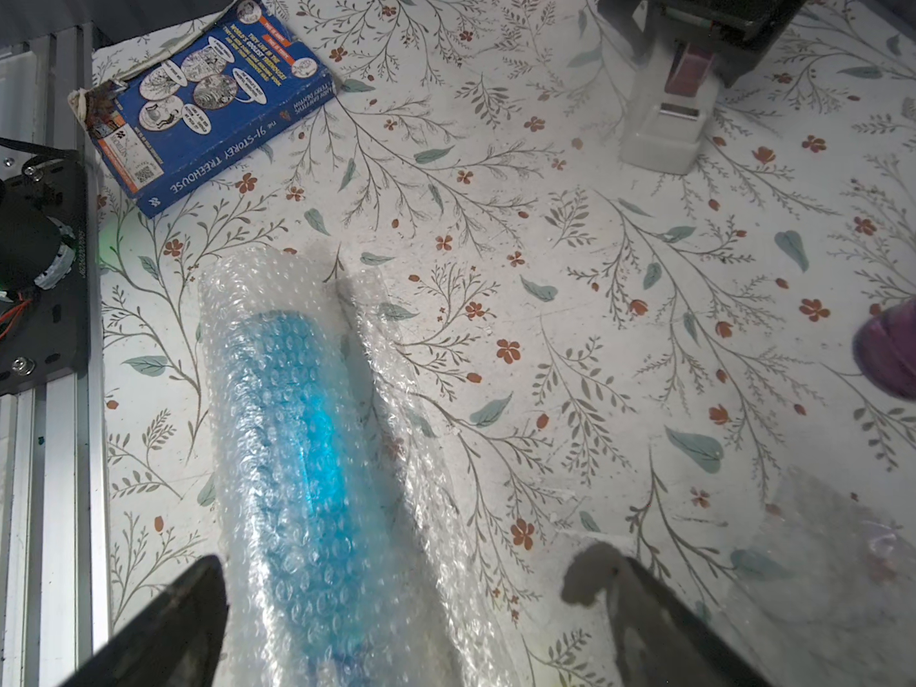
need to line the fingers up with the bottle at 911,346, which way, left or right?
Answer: right
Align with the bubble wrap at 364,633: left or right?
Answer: Left.
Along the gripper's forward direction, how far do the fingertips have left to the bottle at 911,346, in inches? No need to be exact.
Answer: 6 inches or so.
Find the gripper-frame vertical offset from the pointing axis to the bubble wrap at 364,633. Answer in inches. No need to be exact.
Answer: It's 5 inches down.
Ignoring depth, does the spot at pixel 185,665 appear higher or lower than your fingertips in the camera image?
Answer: In the camera image, the spot at pixel 185,665 appears lower than the fingertips.
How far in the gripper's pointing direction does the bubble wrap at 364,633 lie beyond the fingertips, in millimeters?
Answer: Roughly 58 millimeters.
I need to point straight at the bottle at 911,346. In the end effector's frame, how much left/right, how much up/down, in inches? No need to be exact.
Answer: It's 10 inches right and 1 inch down in the gripper's frame.
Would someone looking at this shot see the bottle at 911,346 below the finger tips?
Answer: No.
